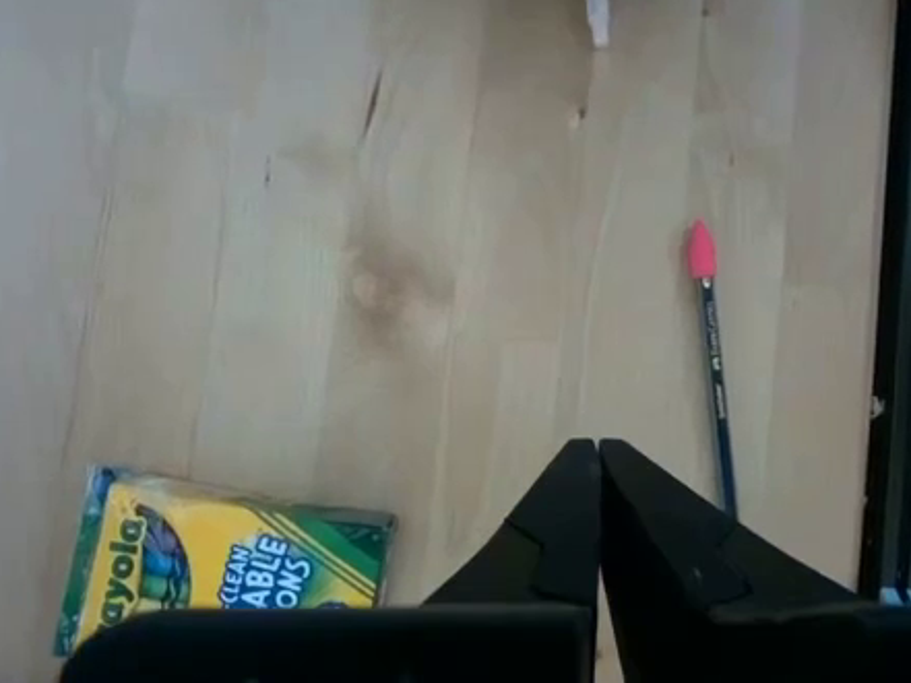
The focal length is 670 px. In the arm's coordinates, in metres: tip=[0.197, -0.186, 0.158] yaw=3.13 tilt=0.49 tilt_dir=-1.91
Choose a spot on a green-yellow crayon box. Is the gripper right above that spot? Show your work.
Green-yellow crayon box: at (184, 545)
Where the gripper would land: (485, 452)
Offset right in the picture: about -0.106 m
Offset up in the picture: about -0.030 m
Picture right, in the arm's axes = (cos(yaw), sin(yaw)) = (cos(3.13), sin(3.13)) = (-1.000, 0.012)
Picture up, in the arm's axes = (-sin(yaw), cos(yaw)) = (-0.012, -1.000)
Move = offset right * picture right + offset up * picture up = -0.106 * (-1.000, 0.012) + (-0.030) * (-0.012, -1.000) = (0.106, 0.029) m
Goal = tip + move = (0.197, -0.186) + (0.106, 0.029) = (0.303, -0.157) m
Length of the move = sqrt(0.106^2 + 0.029^2) = 0.110 m
Lined up (within 0.02 m)? 0.110 >= 0.02, so no
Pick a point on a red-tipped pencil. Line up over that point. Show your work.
Red-tipped pencil: at (699, 238)
Where the gripper would land: (485, 452)
Offset right in the picture: about 0.090 m
Offset up in the picture: about 0.091 m
Picture right, in the arm's axes = (cos(yaw), sin(yaw)) = (cos(3.13), sin(3.13)) = (-1.000, 0.012)
Picture up, in the arm's axes = (-sin(yaw), cos(yaw)) = (-0.012, -1.000)
Move = offset right * picture right + offset up * picture up = 0.090 * (-1.000, 0.012) + 0.091 * (-0.012, -1.000) = (-0.091, -0.090) m
Goal = tip + move = (0.197, -0.186) + (-0.091, -0.090) = (0.106, -0.276) m
Length of the move = sqrt((-0.091)^2 + (-0.090)^2) = 0.128 m
Already lined up (within 0.02 m)? 0.128 >= 0.02, so no
